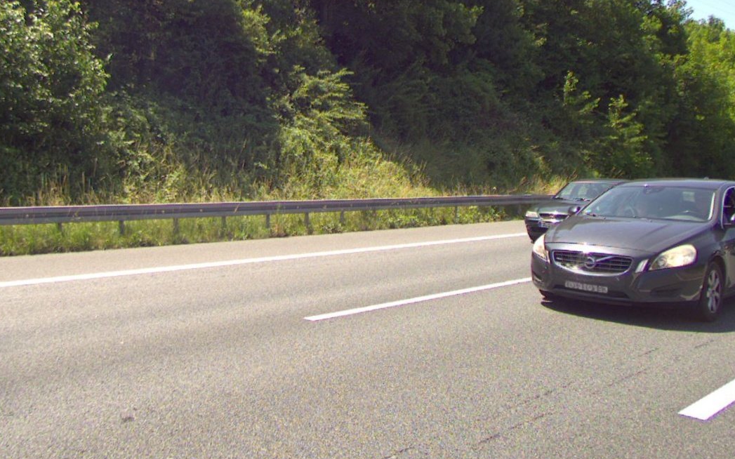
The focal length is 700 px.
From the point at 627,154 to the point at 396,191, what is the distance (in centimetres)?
2384

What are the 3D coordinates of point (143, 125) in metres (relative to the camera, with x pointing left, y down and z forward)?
(6.20, -2.76, 18.54)

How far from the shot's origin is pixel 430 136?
32.4 metres

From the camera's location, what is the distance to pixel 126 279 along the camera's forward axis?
8994mm

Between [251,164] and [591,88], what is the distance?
84.6 ft

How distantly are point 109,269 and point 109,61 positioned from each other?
12659 mm

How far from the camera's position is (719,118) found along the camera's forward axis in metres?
49.6

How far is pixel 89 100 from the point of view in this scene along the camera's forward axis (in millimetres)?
16661

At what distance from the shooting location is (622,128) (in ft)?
134

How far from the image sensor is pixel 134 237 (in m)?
13.3

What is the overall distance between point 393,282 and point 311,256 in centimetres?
282

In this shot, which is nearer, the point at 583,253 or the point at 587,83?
the point at 583,253

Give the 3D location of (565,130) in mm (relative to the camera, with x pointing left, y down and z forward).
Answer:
(-10772, -5376, 41024)

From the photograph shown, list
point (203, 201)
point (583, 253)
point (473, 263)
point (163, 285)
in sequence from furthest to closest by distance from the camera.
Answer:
point (203, 201) → point (473, 263) → point (163, 285) → point (583, 253)

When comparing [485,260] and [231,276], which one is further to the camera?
[485,260]

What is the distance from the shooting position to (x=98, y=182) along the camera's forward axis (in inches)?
651

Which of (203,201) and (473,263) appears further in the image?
(203,201)

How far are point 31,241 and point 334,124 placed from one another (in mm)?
15509

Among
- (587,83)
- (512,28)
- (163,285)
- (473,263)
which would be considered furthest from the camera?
(587,83)

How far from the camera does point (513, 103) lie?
39.2 meters

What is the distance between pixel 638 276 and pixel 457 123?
1036 inches

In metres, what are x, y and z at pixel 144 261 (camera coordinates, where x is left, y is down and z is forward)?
(3.59, 0.52, 10.89)

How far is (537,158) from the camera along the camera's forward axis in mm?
34550
